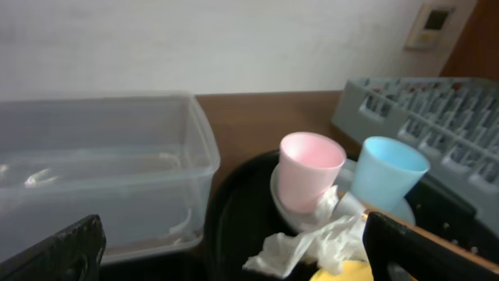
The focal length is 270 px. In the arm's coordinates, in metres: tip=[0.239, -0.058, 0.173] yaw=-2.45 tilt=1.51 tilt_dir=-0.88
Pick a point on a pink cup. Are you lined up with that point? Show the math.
Pink cup: at (313, 157)
Where the gripper would land if it went straight down: below the image
Offset right in the image ≈ 0.117 m
Offset up in the image ≈ 0.228 m
Image right, in the arm's axes = (cos(yaw), sin(yaw)) = (cos(-2.45), sin(-2.45)) = (-0.770, -0.638)
Image up, in the arm's axes = (-sin(yaw), cos(yaw)) = (0.638, -0.770)
Move = offset right · image right + offset up · image up = 0.117 · (-0.770, -0.638) + 0.228 · (0.638, -0.770) = (0.055, -0.250) m
New position = tip + move = (0.239, -0.058) + (0.055, -0.250) = (0.294, -0.308) m
Distance to move = √(0.055² + (-0.250)²) = 0.256 m
Lined up (within 0.02 m)? 0.256 ≥ 0.02, so no
